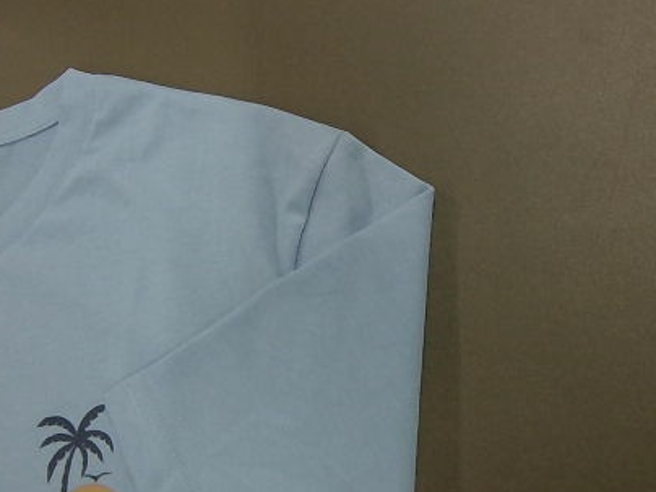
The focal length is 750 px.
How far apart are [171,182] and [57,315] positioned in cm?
8.3

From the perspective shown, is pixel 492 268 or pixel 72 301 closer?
pixel 492 268

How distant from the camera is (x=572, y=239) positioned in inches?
11.92

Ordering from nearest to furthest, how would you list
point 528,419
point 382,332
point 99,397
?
point 528,419, point 382,332, point 99,397

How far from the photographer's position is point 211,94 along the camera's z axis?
0.38 metres

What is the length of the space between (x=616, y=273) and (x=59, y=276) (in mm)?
256

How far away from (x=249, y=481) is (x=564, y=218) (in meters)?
0.17

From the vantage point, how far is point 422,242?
1.033 ft

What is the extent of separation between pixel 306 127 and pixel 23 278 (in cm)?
15.8

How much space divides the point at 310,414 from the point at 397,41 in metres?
0.18

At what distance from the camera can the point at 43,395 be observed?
348 mm

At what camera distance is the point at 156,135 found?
1.254ft

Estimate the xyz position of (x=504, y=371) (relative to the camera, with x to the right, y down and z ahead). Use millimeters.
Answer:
(69, 49, 292)

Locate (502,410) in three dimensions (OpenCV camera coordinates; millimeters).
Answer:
(67, 63, 288)

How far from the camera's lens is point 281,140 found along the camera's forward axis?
14.13 inches

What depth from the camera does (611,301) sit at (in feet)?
0.95

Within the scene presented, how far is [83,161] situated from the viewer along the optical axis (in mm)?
389

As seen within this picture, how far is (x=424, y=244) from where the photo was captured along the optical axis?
31.4cm

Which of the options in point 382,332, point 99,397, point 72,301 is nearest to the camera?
point 382,332

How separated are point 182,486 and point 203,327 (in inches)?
2.70

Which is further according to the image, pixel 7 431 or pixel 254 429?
pixel 7 431

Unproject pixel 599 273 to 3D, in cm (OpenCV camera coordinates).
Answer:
(10.8, 1.1, 29.5)

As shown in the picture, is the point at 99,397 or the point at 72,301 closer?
the point at 99,397
